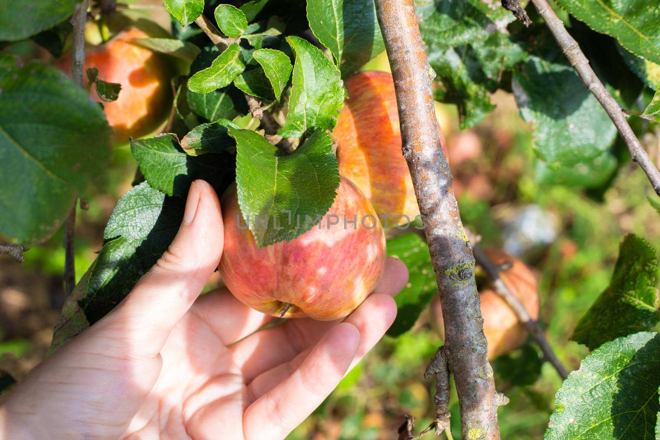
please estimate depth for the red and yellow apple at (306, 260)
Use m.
0.268

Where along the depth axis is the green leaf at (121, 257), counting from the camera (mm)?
281

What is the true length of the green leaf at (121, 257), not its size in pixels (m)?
0.084

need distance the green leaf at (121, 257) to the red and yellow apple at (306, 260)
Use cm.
8.3

